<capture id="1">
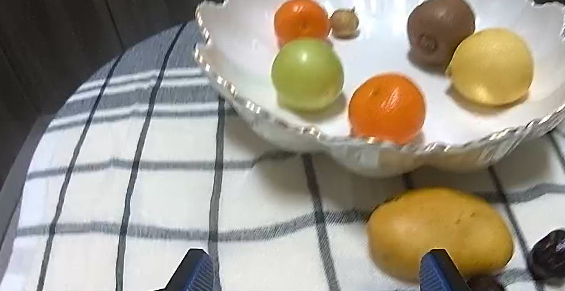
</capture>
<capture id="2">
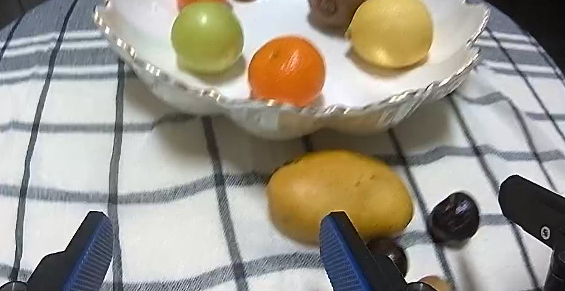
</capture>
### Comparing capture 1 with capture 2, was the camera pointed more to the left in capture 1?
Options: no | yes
yes

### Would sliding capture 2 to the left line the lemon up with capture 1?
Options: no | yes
no

